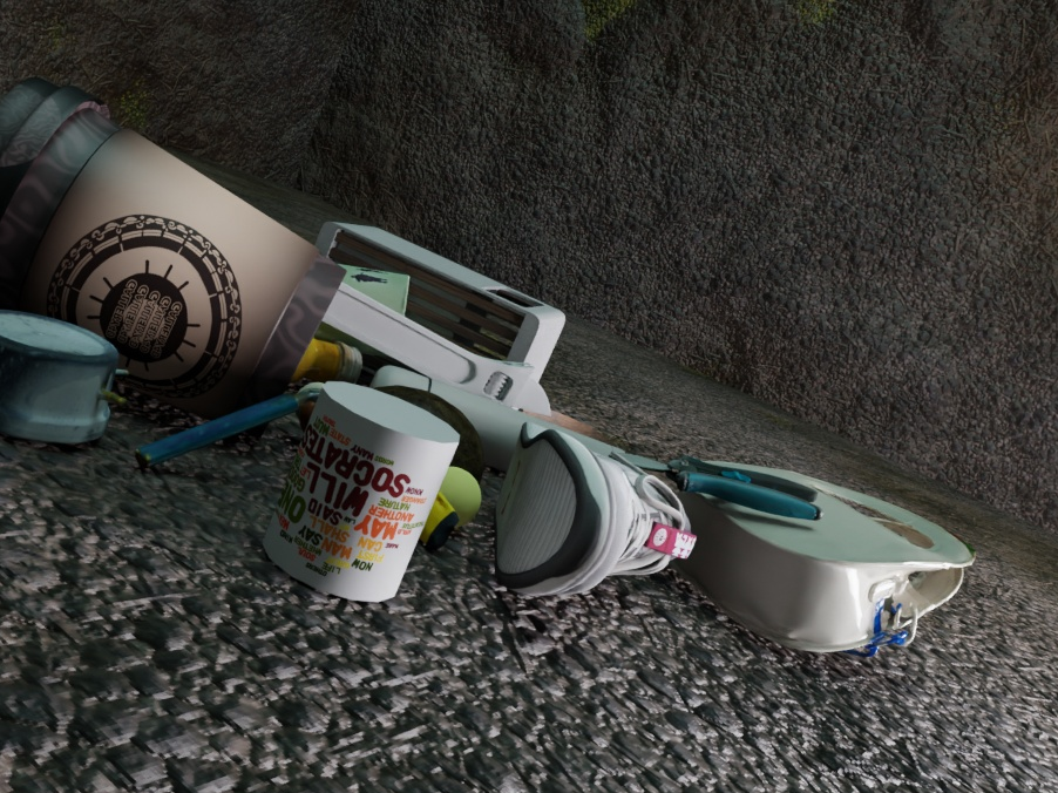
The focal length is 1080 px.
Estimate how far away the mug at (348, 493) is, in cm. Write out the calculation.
Opposite edges: (398, 398), (319, 591)
True span parallel to the image plane ≈ 11.0 cm
Apparent span = √((398 − 319)² + (591 − 398)²) = 209 px
Distance from the camera = focal length × true span / apparent span = 1080 × 11.0 / 209 = 56.8 cm
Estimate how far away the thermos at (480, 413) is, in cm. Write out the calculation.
Opposite edges: (371, 385), (518, 440)
True span parallel to the image plane ≈ 13.2 cm
Apparent span = √((518 − 371)² + (440 − 385)²) = 157 px
Distance from the camera = focal length × true span / apparent span = 1080 × 13.2 / 157 = 90.8 cm
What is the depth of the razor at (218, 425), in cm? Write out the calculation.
Opposite edges: (137, 459), (321, 391)
True span parallel to the image plane ≈ 11.4 cm
Apparent span = √((321 − 137)² + (459 − 391)²) = 196 px
Distance from the camera = focal length × true span / apparent span = 1080 × 11.4 / 196 = 62.8 cm
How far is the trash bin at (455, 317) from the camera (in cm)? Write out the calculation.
Opposite edges: (315, 245), (552, 352)
True span parallel to the image plane ≈ 25.4 cm
Apparent span = √((552 − 315)² + (352 − 245)²) = 260 px
Distance from the camera = focal length × true span / apparent span = 1080 × 25.4 / 260 = 105.5 cm
